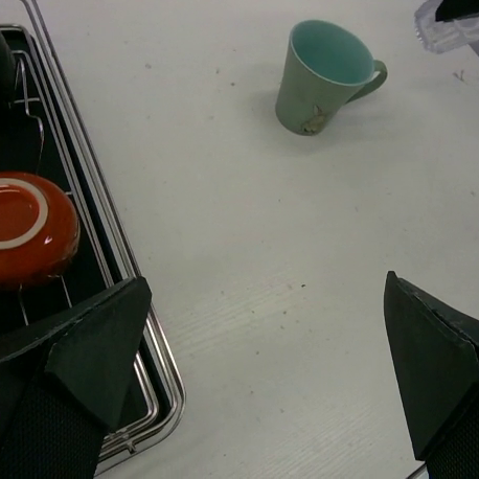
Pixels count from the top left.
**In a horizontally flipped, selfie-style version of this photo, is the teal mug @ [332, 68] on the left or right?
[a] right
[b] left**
[b] left

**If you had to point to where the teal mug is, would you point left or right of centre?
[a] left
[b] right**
[b] right

